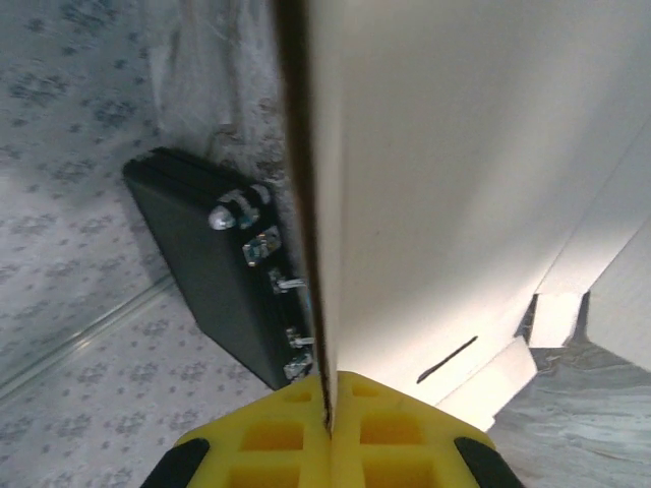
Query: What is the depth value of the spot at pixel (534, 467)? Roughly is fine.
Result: 34 cm
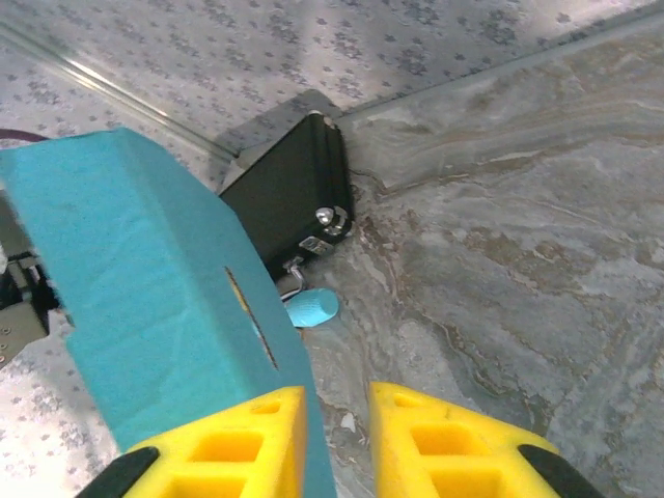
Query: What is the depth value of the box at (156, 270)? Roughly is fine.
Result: 12 cm
